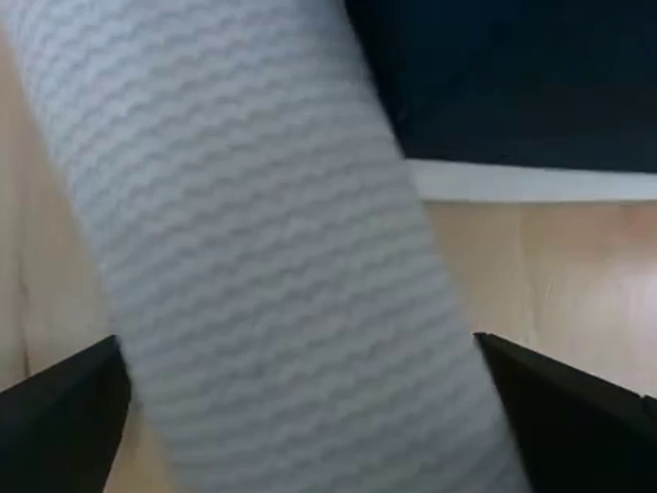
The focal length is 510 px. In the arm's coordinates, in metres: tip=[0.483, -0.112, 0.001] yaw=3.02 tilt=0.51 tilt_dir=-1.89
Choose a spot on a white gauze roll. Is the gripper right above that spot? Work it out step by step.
White gauze roll: pixel (269, 279)
Where the gripper would land: (316, 364)
Gap right in the image ≈ -0.015 m
Gap up in the image ≈ 0.013 m
Image right, in the arm's axes = (cos(yaw), sin(yaw)) = (cos(3.02), sin(3.02)) = (-0.993, 0.121)
Image up, in the arm's axes = (-sin(yaw), cos(yaw)) = (-0.121, -0.993)
Move = gap right × image right + gap up × image up = -0.015 × (-0.993, 0.121) + 0.013 × (-0.121, -0.993) = (0.013, -0.015) m
Target = tip + move = (0.483, -0.112) + (0.013, -0.015) = (0.496, -0.127) m
Length of the move = √(0.013² + (-0.015)²) = 0.01985 m
Lined up (within 0.02 m)? 0.01985 < 0.02, so yes
